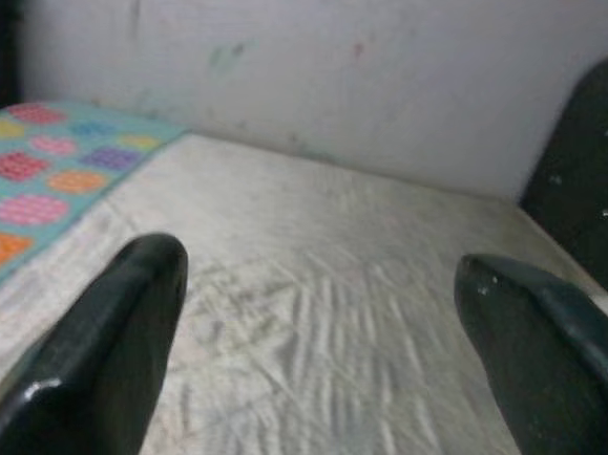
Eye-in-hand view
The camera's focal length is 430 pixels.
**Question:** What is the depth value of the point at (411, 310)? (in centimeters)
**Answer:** Roughly 83.2 centimeters.

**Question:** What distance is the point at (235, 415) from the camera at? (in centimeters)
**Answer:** Maybe 53.7 centimeters.

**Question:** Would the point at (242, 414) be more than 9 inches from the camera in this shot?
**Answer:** Yes.

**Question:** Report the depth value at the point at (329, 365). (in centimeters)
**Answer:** Around 65.2 centimeters.

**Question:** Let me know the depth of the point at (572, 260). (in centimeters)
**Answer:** I'd say 121.5 centimeters.

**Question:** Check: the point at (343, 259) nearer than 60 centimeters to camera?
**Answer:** No.

